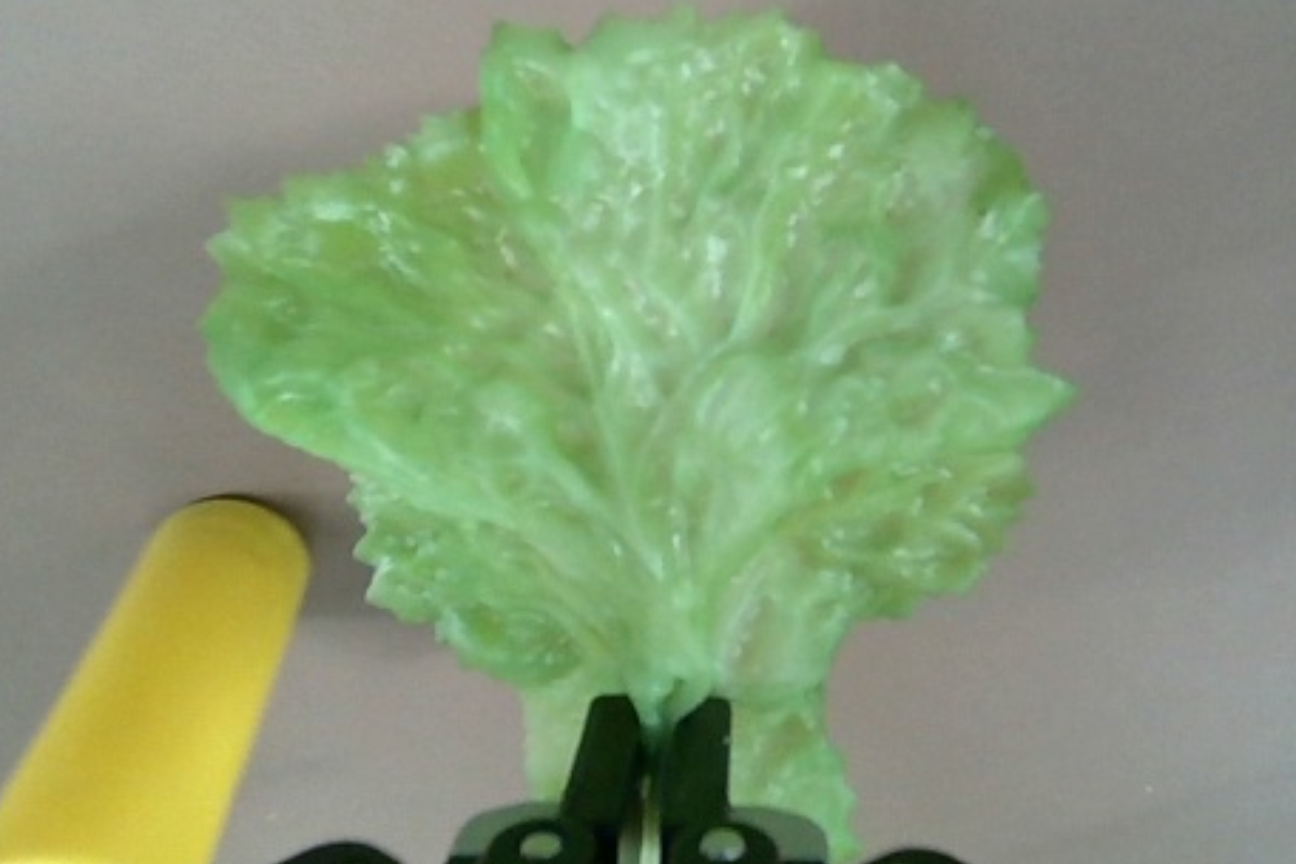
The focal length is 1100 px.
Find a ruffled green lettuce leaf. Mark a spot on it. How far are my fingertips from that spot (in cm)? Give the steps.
Where the fingertips would meet: pixel (664, 766), depth ≈ 16.4 cm
Ruffled green lettuce leaf: pixel (660, 393), depth ≈ 15.8 cm
Ahead = object depth - fingertip depth = 15.8 - 16.4 = -0.6 cm
Right of the fingertips ≈ 0.0 cm
Down from the fingertips ≈ -5.6 cm
Straight-line distance = sqrt(ahead^2 + right^2 + down^2) = sqrt((-0.6)^2 + 0.0^2 + (-5.6)^2) = 5.6 cm
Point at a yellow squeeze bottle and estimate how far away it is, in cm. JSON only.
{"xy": [120, 777], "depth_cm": 23.9}
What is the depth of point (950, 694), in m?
0.415
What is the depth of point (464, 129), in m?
0.157
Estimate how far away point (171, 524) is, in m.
0.326
